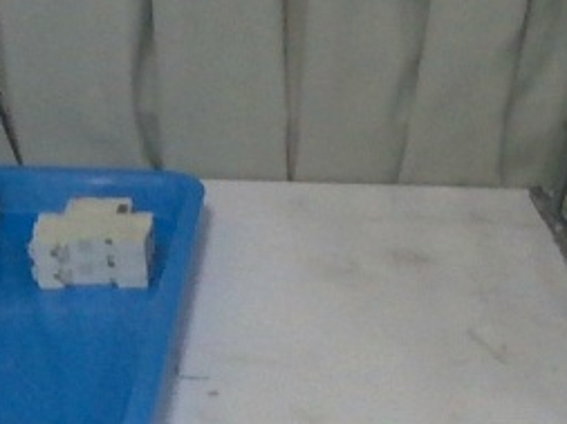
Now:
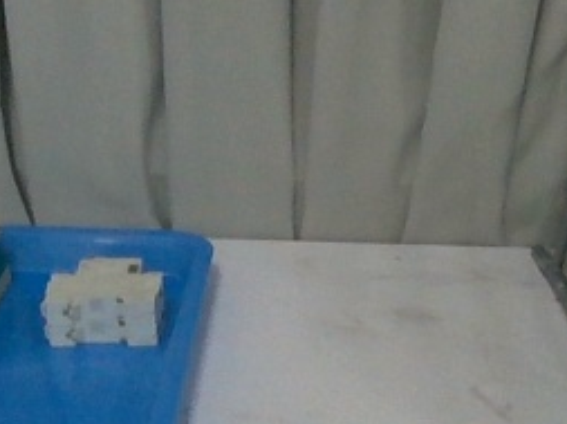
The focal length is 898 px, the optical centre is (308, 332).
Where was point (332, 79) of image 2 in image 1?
[327, 13]
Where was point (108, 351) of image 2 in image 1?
[97, 292]
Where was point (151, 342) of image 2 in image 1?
[141, 283]
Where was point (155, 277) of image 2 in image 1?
[145, 217]
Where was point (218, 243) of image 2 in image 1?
[210, 184]
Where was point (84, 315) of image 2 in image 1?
[72, 256]
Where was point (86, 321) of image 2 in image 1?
[74, 263]
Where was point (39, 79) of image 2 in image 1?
[23, 13]
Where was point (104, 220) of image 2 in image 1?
[93, 161]
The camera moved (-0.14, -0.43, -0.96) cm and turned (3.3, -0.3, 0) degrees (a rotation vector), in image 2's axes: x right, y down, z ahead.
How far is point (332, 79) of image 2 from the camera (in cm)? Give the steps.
In image 1: (327, 13)
Lens distortion: small
Corrected for the turn = (327, 13) rotated by (-3.3, 0.3, 0) degrees = (331, 70)
Parallax in y = 70 - 79 = -9 px, too small to triangulate
Depth by eye ≈ 65.5 cm
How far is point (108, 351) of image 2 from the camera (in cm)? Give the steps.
In image 1: (97, 292)
Lens distortion: small
Corrected for the turn = (97, 292) rotated by (-3.3, 0.3, 0) degrees = (102, 344)
Parallax in y = 344 - 351 = -7 px, too small to triangulate
Depth by eye ≈ 60.1 cm
